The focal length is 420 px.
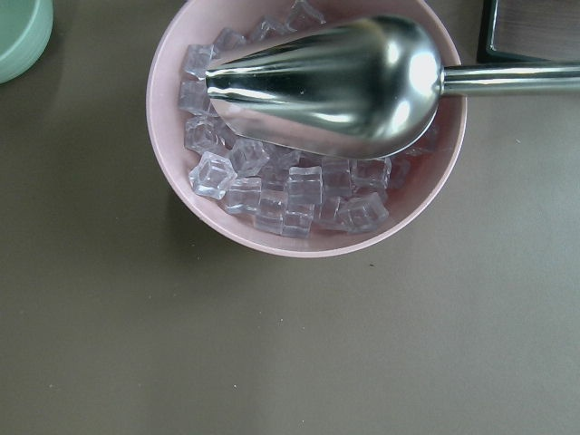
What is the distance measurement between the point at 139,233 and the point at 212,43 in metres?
0.162

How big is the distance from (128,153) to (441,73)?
25.6cm

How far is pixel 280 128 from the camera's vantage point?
27.3 centimetres

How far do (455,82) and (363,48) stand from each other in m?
0.058

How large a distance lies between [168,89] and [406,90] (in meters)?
0.155

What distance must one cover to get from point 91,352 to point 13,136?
19.6 cm

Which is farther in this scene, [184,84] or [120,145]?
[120,145]

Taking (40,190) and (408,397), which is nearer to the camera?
(408,397)

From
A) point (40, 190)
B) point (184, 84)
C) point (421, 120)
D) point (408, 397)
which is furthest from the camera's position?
point (40, 190)

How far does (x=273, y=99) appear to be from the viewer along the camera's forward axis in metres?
0.263

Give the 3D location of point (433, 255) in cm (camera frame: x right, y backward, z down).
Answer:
(11.8, -34.7, 3.2)

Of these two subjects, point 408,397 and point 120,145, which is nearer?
point 408,397

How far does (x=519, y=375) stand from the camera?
334 mm

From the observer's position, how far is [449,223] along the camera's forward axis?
0.350 m

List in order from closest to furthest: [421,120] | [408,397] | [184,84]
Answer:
[421,120] < [184,84] < [408,397]

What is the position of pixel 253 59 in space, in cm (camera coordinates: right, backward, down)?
(-2.4, -26.8, -10.0)

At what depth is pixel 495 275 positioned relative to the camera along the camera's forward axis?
34.5cm

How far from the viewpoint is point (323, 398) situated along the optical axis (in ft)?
1.090

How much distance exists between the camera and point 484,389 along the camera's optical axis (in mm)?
333

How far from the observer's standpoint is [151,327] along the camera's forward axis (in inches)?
13.36

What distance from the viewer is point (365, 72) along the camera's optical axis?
0.804 ft

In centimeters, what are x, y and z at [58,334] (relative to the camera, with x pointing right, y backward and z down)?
(-18.8, -33.9, 9.6)

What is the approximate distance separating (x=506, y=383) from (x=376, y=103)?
24.9 cm
